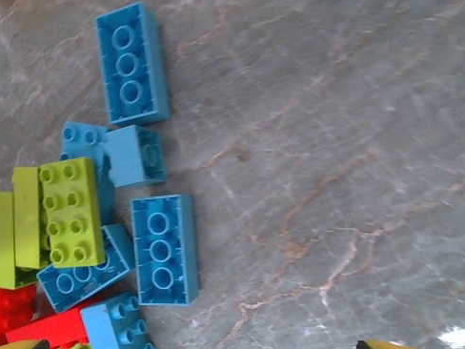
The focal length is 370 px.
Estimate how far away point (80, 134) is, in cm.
23.3
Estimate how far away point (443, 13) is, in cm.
18.3
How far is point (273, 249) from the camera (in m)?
0.217
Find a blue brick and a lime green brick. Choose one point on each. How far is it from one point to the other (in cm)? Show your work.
Blue brick: pixel (127, 31), depth ≈ 21.7 cm
Lime green brick: pixel (70, 201), depth ≈ 21.9 cm
Offset across the image ≈ 10.5 cm
Depth offset = 21.9 - 21.7 = 0.2 cm
Distance = √(offset across the image² + depth offset²) = √(10.5² + 0.2²) = 10.5 cm
